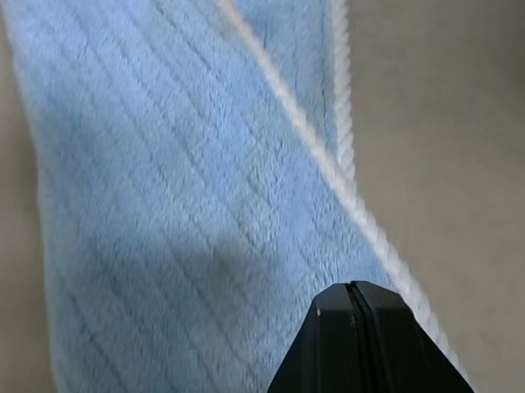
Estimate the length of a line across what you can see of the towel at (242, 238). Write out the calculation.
Actual size ≈ 10.8 cm
Endpoints: (45, 266), (372, 220)
Apparent size = √((372 - 45)² + (266 - 220)²) = 330 px
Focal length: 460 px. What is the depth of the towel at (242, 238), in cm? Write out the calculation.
Distance from the camera = focal length · actual size / apparent size = 460 · 10.8 / 330 = 15.1 cm
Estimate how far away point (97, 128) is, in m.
0.155
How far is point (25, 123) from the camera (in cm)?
15.6
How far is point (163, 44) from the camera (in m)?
0.166
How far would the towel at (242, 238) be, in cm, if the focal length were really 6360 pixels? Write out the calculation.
Distance from the camera = focal length · actual size / apparent size = 6360 · 10.8 / 330 = 208.1 cm
